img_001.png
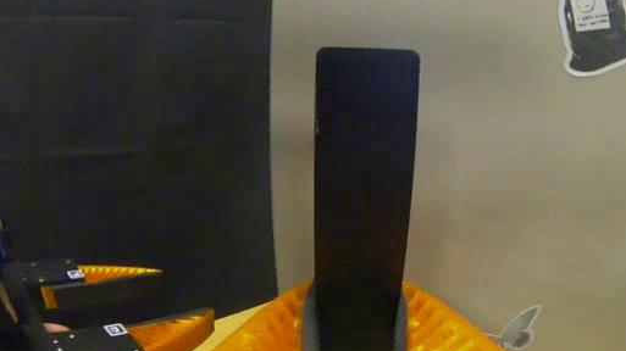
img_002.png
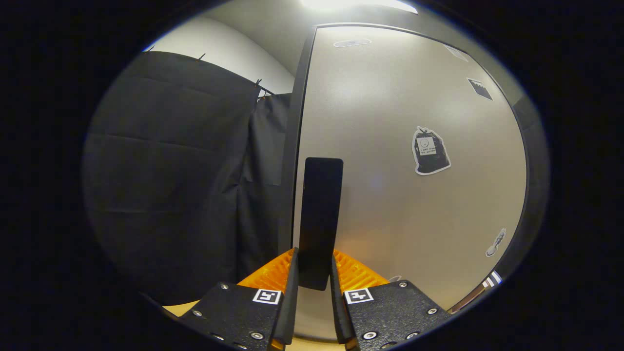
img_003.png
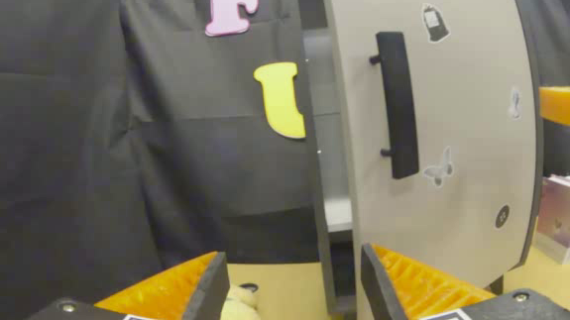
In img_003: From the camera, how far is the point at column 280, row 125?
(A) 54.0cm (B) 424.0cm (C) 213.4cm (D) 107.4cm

D

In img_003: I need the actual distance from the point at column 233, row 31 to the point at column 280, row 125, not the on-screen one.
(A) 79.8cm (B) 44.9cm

B

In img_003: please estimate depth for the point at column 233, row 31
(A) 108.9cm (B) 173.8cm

A

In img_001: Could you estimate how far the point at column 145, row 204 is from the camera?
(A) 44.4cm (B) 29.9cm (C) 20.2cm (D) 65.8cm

D

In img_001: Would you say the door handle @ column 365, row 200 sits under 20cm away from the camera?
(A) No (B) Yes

B

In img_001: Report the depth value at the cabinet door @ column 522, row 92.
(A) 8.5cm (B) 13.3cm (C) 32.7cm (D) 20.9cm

B

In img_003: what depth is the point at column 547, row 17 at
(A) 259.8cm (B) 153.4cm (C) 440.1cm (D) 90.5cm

D

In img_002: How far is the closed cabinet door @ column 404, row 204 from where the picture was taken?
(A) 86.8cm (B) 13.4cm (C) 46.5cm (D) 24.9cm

B

